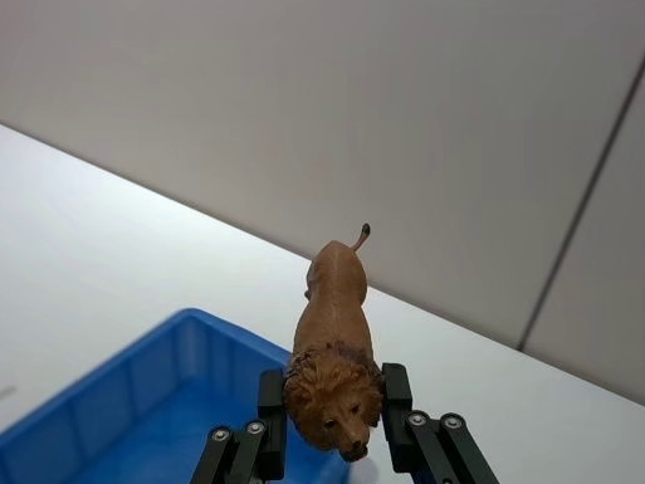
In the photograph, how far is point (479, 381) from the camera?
1.519 feet

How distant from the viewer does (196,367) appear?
1.356ft

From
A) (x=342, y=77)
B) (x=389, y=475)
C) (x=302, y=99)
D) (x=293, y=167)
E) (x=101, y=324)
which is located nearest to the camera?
(x=389, y=475)

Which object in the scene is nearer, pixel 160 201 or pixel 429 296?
pixel 429 296

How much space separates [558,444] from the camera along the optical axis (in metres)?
0.410

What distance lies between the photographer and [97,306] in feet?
1.633

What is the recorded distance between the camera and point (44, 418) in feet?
0.974

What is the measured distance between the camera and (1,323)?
0.459m

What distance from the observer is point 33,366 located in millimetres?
421

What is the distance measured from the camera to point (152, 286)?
21.03 inches

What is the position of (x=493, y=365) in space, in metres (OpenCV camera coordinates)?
(0.169, 0.122, 0.485)

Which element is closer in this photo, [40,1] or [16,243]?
[16,243]

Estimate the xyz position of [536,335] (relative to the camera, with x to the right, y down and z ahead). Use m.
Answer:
(0.218, 0.095, 0.501)

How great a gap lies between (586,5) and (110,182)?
611mm

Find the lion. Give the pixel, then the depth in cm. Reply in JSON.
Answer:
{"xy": [338, 331], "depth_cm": 16.2}

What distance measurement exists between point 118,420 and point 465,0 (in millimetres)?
434

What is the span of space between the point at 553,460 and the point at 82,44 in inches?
29.34

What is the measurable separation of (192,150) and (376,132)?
26.8 centimetres
